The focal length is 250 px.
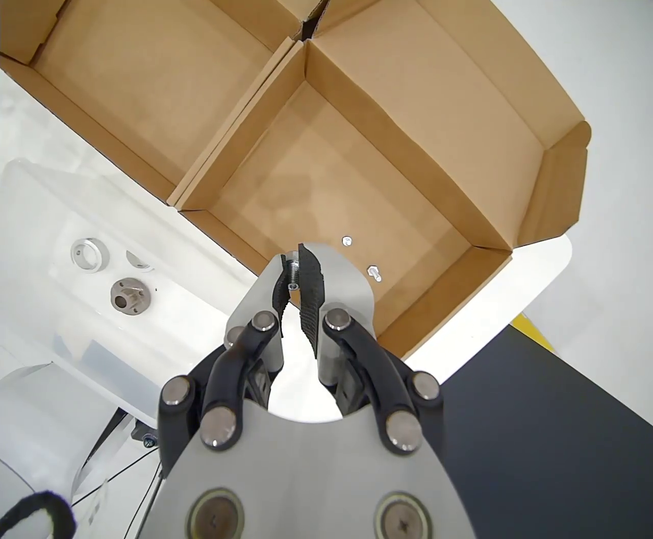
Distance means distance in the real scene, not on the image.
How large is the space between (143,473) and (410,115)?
203.5 cm

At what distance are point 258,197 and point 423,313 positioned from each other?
0.865 feet

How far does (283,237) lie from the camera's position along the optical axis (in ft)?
1.083

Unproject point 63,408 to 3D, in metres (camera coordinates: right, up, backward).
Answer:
(-0.401, -0.239, -0.370)

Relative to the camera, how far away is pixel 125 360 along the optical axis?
0.384 m

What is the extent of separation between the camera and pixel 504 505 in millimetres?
569

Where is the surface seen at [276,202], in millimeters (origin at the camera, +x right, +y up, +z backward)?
(-47, 76, -320)

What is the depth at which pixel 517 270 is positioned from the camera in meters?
0.336

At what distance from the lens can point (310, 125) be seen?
0.298 metres

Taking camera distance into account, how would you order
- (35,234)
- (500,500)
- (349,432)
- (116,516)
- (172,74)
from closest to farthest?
(349,432), (172,74), (35,234), (500,500), (116,516)

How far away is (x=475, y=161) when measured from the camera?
262mm

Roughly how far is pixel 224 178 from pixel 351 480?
312mm

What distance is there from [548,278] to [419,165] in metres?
0.279

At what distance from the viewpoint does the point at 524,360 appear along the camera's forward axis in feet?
2.658

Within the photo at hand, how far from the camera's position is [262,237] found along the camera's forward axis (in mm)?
330

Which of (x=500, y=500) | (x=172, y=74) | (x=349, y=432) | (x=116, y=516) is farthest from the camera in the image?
(x=116, y=516)

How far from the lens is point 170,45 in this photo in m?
0.278

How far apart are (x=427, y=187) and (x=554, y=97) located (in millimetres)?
243

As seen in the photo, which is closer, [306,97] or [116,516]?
[306,97]

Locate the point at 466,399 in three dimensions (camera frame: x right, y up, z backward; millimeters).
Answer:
(567, -504, -846)

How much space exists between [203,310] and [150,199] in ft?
0.554

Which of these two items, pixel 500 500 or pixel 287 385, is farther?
pixel 500 500

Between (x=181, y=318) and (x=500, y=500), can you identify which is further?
(x=500, y=500)
